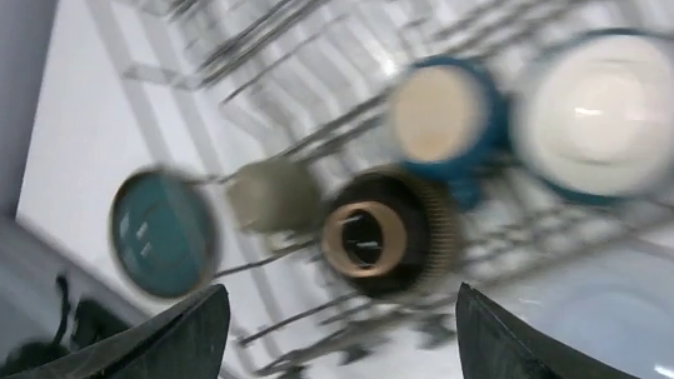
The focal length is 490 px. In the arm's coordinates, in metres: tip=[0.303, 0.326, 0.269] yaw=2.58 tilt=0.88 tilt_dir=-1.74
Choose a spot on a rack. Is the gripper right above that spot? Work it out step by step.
Rack: pixel (290, 34)
Where the gripper would land: (494, 236)
Error right in the image ~ -0.180 m
Error up in the image ~ 0.175 m
Image right, in the arm's axes = (cos(yaw), sin(yaw)) = (cos(2.58), sin(2.58)) = (-0.846, 0.533)
Image up, in the arm's axes = (-sin(yaw), cos(yaw)) = (-0.533, -0.846)
Move = error right * image right + error up * image up = -0.180 * (-0.846, 0.533) + 0.175 * (-0.533, -0.846) = (0.059, -0.244) m
New position = tip + move = (0.303, 0.326) + (0.059, -0.244) = (0.362, 0.082) m
Length of the move = sqrt(0.059**2 + (-0.244)**2) = 0.251 m
Lined up (within 0.02 m)? 0.251 >= 0.02, so no
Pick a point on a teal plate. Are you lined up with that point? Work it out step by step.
Teal plate: pixel (163, 220)
Where the gripper would land: (494, 236)
Error right in the image ~ -0.338 m
Error up in the image ~ 0.006 m
Image right, in the arm's axes = (cos(yaw), sin(yaw)) = (cos(2.58), sin(2.58)) = (-0.846, 0.533)
Image up, in the arm's axes = (-sin(yaw), cos(yaw)) = (-0.533, -0.846)
Move = error right * image right + error up * image up = -0.338 * (-0.846, 0.533) + 0.006 * (-0.533, -0.846) = (0.283, -0.185) m
New position = tip + move = (0.303, 0.326) + (0.283, -0.185) = (0.586, 0.141) m
Length of the move = sqrt(0.283**2 + (-0.185)**2) = 0.338 m
Lined up (within 0.02 m)? 0.338 >= 0.02, so no
